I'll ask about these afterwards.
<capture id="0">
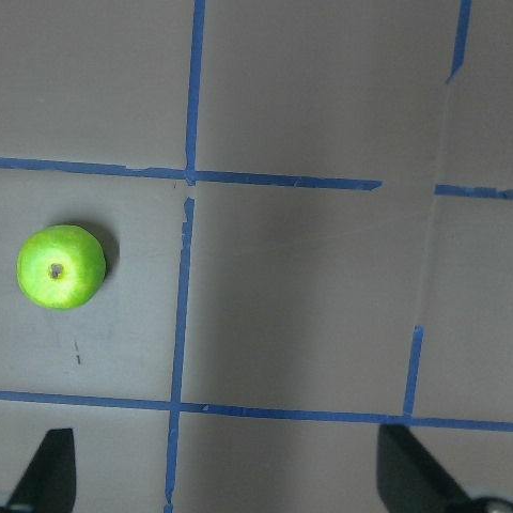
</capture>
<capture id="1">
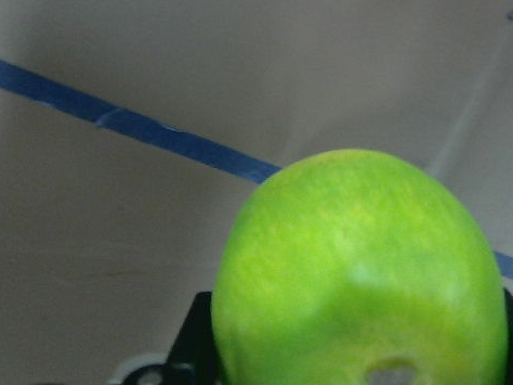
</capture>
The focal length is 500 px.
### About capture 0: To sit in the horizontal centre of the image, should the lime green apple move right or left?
right

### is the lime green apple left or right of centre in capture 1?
right

